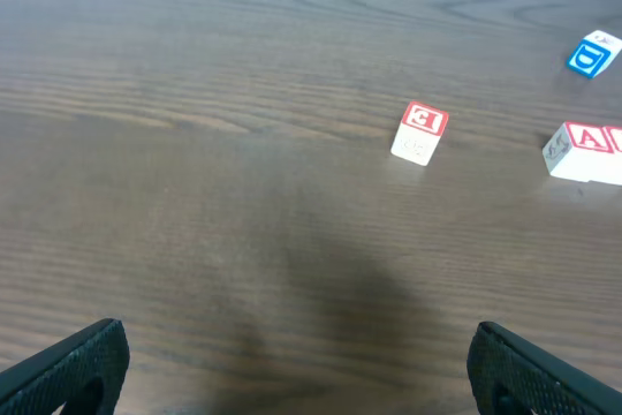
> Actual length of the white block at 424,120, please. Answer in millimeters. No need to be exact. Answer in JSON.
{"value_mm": 40}
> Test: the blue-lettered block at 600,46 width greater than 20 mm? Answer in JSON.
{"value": true}
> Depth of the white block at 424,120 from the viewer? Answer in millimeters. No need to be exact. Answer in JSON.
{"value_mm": 270}
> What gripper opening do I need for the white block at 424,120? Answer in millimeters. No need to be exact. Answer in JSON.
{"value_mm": 28}
